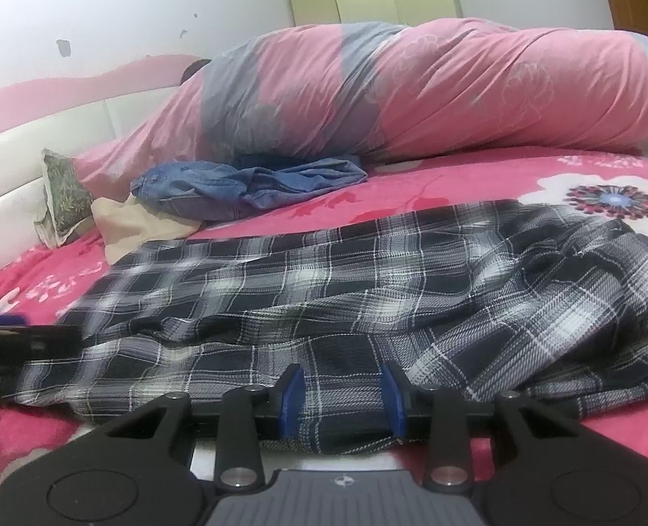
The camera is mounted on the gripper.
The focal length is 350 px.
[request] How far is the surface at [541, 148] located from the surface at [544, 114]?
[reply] Roughly 0.074 m in a straight line.
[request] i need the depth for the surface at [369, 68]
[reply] Around 0.537 m.
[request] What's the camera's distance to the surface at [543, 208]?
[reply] It's roughly 0.225 m from the lens.
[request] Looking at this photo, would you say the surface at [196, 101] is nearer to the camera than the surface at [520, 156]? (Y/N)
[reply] N
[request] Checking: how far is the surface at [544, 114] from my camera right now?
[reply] Roughly 0.486 m.
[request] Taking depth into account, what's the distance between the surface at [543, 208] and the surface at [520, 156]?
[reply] Straight line: 0.376 m.
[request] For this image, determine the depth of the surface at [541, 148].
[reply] Its depth is about 0.541 m.
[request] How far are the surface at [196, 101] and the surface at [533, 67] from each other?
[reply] Estimated: 0.611 m.
